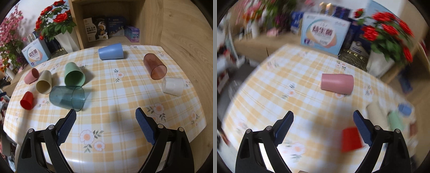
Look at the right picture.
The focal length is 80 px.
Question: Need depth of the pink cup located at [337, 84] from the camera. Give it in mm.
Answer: I'd estimate 254 mm.

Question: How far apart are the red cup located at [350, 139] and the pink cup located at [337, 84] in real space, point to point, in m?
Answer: Around 0.17 m.

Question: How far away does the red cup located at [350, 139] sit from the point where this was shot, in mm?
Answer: Around 169 mm.

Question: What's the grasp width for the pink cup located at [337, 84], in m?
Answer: 0.07 m or so.

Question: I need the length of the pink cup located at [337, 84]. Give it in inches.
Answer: Roughly 4 in.

